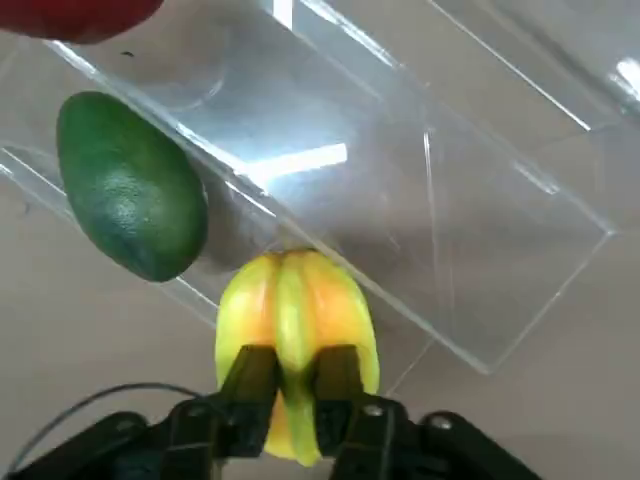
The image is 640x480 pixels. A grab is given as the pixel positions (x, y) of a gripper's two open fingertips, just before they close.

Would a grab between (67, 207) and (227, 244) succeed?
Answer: Yes

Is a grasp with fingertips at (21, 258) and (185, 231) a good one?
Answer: No

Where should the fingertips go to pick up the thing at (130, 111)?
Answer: [[63, 203], [230, 166]]

